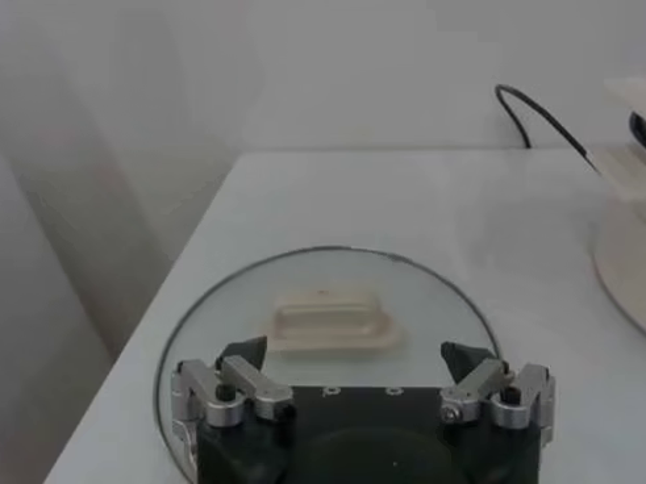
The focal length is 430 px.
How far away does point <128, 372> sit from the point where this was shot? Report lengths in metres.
Approximately 0.365 metres.
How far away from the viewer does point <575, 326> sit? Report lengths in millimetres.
The camera is 375 millimetres from point <575, 326>.
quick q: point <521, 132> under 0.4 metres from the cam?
no
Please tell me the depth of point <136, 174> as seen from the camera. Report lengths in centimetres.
Somewhere near 73.2 centimetres.
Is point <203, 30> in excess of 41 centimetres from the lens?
yes
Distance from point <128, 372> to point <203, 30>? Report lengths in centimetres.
Approximately 46.4 centimetres.
